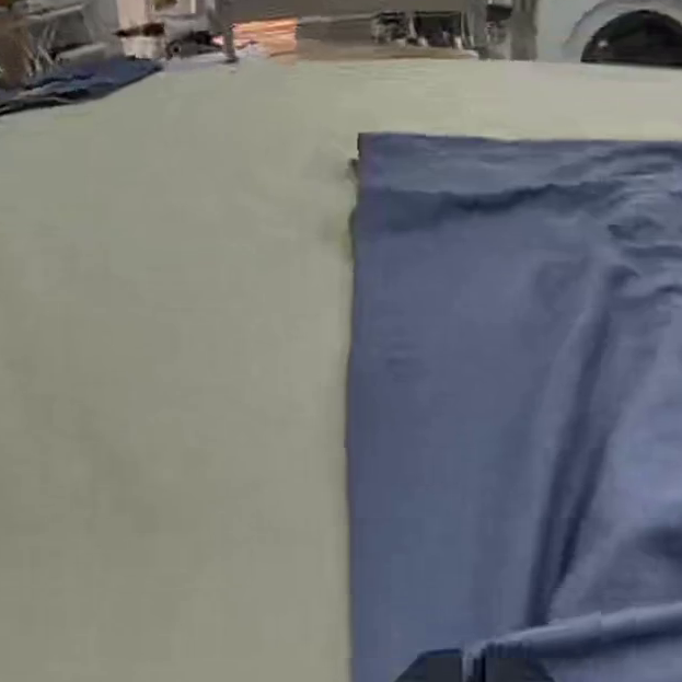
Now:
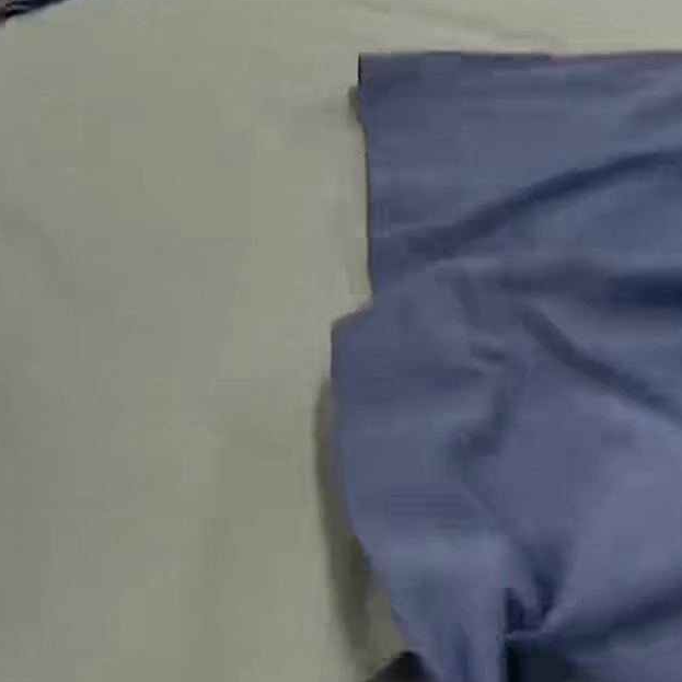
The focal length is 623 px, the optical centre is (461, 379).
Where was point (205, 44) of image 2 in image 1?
[206, 159]
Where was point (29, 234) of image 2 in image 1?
[18, 303]
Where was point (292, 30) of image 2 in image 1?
[283, 155]
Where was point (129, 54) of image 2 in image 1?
[141, 158]
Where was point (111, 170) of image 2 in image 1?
[97, 260]
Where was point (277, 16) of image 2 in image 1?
[275, 141]
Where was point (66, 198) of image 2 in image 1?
[55, 278]
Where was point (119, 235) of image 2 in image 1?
[89, 316]
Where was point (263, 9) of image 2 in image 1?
[265, 133]
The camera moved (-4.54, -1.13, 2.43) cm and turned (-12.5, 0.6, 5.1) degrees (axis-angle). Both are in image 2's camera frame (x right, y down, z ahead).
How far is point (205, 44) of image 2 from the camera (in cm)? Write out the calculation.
Match in image 1: (206, 159)
Lens distortion: too large to triangulate
Depth by eye ≈ 38.9 cm
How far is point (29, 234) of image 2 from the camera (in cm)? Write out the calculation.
Match in image 1: (18, 303)
Lens distortion: too large to triangulate
Depth by eye ≈ 24.1 cm
